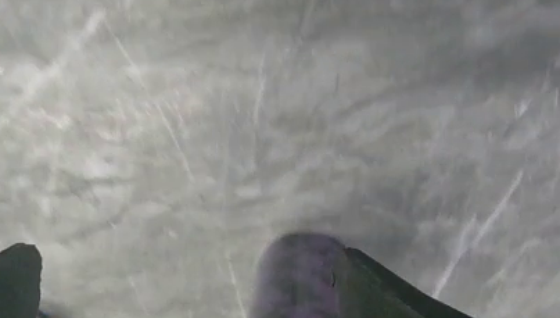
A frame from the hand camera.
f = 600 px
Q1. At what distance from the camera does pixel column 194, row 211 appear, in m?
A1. 0.229 metres

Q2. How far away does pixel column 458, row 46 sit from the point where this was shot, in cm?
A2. 19.7 centimetres

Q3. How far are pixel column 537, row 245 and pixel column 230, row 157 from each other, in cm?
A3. 11.4 centimetres

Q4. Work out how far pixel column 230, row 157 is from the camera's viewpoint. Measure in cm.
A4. 21.8 centimetres

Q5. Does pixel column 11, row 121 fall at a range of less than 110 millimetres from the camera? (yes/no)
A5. no

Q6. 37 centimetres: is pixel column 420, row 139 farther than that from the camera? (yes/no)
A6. no

